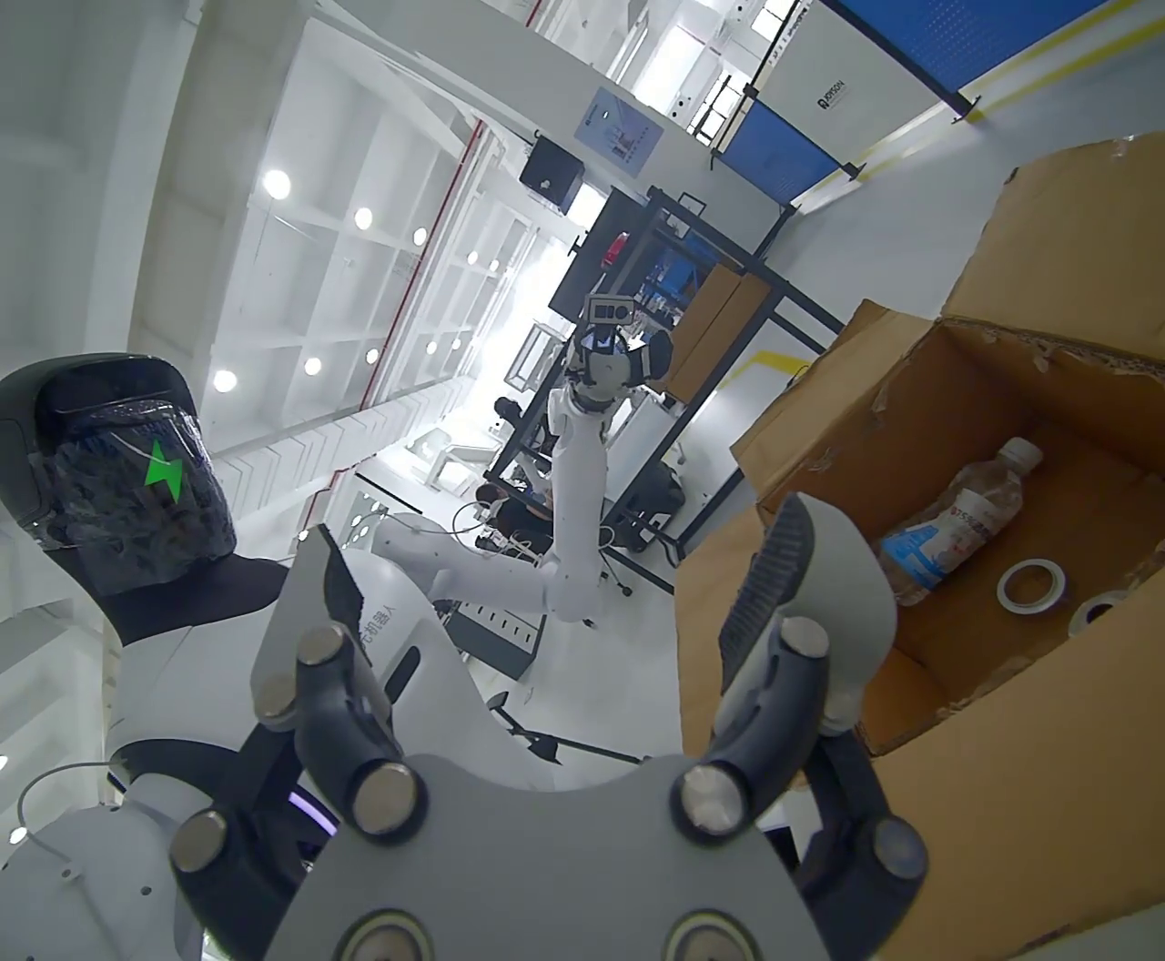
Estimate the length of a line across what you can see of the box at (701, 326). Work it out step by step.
Actual size: about 12.9 cm
Endpoints: (684, 314), (730, 347)
Size in pixels = sqrt((730 - 684)^2 + (347 - 314)^2) = 57 px
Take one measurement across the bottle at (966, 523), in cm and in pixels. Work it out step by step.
Actual size: about 5.1 cm
Endpoints: (942, 496), (984, 543)
Size in pixels = sqrt((984 - 942)^2 + (543 - 496)^2) = 63 px
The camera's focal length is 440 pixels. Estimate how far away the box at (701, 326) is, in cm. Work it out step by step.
Distance from the camera = focal length * actual size / size in pixels = 440 * 12.9 / 57 = 99.6 cm
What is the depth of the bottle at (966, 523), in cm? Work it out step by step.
Distance from the camera = focal length * actual size / size in pixels = 440 * 5.1 / 63 = 35.6 cm
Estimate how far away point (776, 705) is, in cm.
6.5
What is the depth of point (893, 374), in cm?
37.9
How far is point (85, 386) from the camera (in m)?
0.338
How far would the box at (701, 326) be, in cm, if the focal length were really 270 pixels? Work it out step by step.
Distance from the camera = focal length * actual size / size in pixels = 270 * 12.9 / 57 = 61.1 cm
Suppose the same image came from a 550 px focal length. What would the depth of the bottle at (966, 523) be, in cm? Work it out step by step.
Distance from the camera = focal length * actual size / size in pixels = 550 * 5.1 / 63 = 44.5 cm
